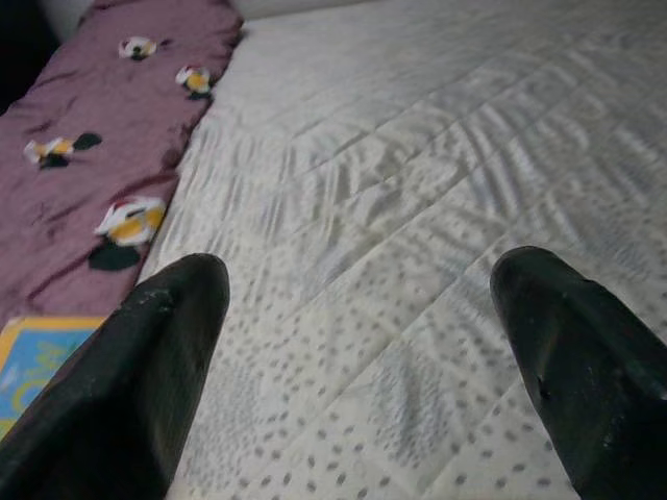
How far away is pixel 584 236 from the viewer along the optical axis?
43.5 centimetres

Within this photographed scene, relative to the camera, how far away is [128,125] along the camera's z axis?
0.759m

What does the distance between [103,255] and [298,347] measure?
0.279m

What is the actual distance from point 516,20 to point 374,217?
0.719 m

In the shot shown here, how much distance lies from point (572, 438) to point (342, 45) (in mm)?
1015

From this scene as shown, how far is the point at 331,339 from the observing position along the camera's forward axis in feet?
1.280

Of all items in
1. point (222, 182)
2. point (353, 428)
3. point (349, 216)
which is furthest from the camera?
point (222, 182)

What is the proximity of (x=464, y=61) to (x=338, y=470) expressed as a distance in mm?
757

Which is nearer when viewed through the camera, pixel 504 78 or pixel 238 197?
pixel 238 197

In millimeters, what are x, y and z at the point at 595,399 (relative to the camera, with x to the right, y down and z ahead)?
(40, 23, 64)

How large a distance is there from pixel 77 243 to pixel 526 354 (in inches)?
22.06

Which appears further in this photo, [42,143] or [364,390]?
[42,143]

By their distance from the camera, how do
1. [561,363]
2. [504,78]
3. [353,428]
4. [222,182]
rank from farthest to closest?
[504,78] → [222,182] → [353,428] → [561,363]

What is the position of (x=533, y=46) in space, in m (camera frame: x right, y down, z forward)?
(0.384, -0.397, 0.811)

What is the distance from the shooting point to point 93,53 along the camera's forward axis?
3.275 feet

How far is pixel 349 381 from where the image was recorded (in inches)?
14.07

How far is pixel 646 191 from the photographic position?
1.550 feet

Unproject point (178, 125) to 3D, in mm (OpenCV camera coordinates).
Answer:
(-274, -220, 739)

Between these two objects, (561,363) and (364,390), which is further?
(364,390)

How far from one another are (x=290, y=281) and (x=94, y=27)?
1.030 meters

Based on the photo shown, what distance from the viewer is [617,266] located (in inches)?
15.83

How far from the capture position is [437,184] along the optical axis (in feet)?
1.756

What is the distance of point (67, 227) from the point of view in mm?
549
